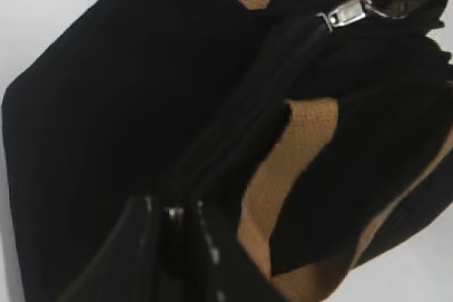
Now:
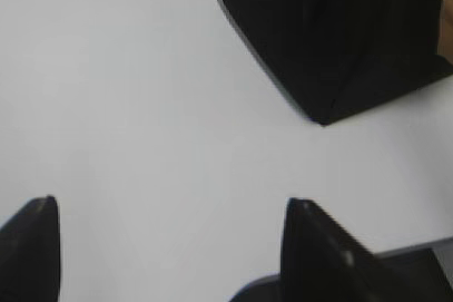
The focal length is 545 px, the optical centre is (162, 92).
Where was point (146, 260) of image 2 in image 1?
out of view
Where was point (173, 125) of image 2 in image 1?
out of view
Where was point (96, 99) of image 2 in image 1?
out of view
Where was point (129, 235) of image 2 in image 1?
out of view
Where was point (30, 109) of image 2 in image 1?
out of view
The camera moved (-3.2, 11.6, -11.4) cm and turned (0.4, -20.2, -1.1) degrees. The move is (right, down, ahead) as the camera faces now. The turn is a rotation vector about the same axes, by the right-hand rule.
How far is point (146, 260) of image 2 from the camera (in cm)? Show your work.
In image 1: out of view, so can't triangulate
Depth ≈ 30.3 cm
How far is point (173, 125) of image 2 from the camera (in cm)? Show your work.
In image 1: out of view, so can't triangulate
Depth ≈ 35.9 cm
